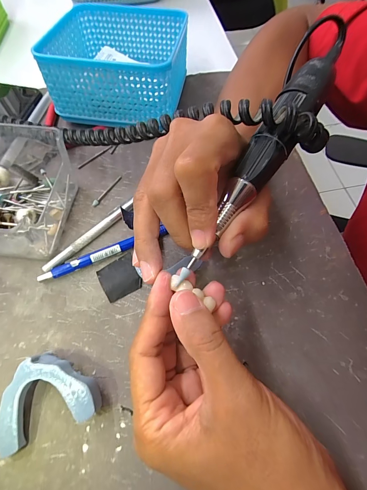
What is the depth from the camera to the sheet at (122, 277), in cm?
22.4
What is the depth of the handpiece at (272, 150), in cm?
16.2
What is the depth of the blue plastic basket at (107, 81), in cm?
29.5
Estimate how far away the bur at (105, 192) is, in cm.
26.3
